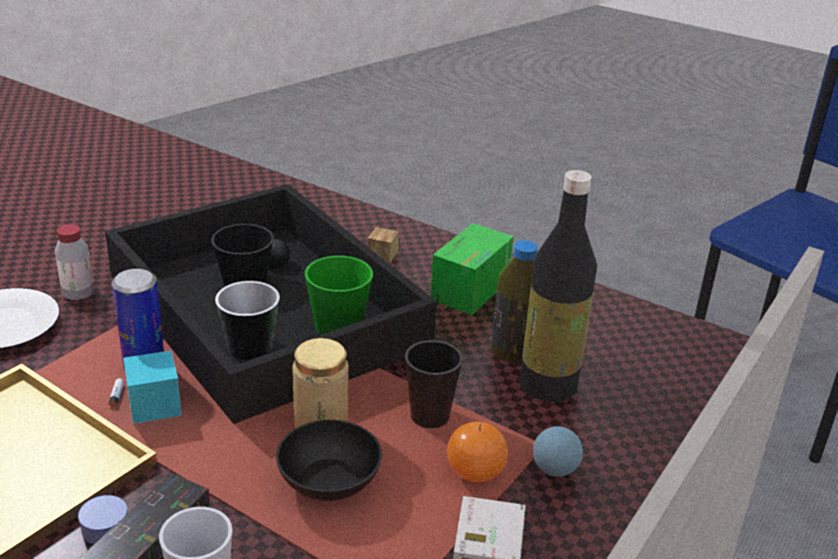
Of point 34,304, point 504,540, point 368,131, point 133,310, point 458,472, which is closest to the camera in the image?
point 504,540

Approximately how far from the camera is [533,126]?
13.483 ft

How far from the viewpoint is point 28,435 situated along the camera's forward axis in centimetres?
117.5

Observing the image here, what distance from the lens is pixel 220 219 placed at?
1533 millimetres

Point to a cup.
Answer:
(243, 244)

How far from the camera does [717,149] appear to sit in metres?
3.991

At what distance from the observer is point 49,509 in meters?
1.077

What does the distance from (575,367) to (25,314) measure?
0.754m

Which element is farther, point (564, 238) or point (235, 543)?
point (564, 238)

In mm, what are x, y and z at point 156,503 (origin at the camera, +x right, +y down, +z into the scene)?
(-273, 233, 1043)

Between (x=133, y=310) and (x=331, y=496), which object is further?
(x=133, y=310)

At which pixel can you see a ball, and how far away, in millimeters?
(558, 452), 1127 millimeters

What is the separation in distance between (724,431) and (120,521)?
636mm

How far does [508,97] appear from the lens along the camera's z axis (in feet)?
14.334

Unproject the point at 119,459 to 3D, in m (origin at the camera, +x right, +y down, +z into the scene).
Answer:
(-0.344, 0.207, 1.147)

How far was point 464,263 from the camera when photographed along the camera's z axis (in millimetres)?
1409

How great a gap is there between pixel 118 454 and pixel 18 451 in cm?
11.4

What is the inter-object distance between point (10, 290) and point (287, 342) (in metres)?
0.409

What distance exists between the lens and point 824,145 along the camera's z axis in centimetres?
255.5
